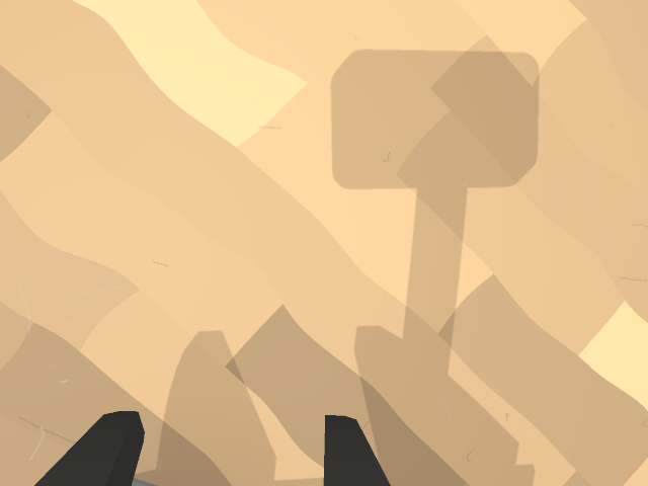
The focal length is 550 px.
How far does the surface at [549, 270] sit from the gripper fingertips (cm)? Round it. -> 11
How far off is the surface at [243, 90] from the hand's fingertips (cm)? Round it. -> 9
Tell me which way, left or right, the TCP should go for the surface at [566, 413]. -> right
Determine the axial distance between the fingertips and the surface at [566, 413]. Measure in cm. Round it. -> 4
